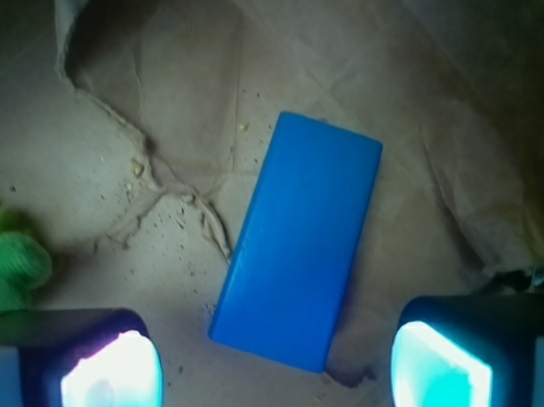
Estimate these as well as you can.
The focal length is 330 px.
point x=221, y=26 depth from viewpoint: 12.5 cm
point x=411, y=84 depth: 12.6 cm
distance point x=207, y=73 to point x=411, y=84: 7.7 cm
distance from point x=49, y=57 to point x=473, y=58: 16.5 cm
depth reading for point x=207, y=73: 12.1 cm
